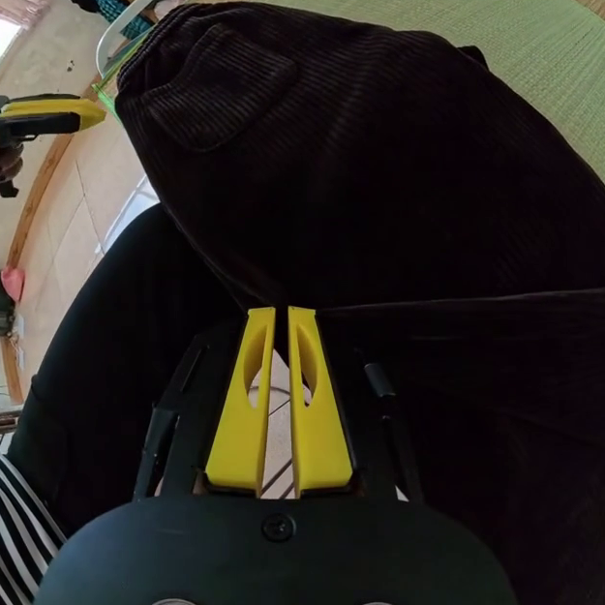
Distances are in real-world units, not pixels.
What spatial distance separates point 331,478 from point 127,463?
0.241 metres

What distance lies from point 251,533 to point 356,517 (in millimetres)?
22

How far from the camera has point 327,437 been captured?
0.225 ft

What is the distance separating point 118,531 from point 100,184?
195.4cm

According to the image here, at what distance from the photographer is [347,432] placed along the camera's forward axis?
0.228 feet

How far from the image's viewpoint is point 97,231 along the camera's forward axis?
49.32 inches

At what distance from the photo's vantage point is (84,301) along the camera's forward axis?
8.06 inches

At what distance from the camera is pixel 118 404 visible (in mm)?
200

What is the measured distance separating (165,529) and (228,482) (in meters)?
0.020

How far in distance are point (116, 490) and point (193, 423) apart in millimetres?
230

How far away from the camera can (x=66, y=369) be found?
0.181 m

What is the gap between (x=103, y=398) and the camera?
192 mm

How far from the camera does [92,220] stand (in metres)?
1.295

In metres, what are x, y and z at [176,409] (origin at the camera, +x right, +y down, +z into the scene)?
(-0.036, 0.031, 0.069)

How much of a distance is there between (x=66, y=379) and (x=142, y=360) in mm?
78

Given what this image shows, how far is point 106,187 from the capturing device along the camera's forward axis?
1.279 metres

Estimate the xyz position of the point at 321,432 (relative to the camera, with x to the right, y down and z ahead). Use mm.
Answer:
(6, 35, 70)

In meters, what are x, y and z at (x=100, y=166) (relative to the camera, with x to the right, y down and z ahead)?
(-1.326, -0.951, 1.373)
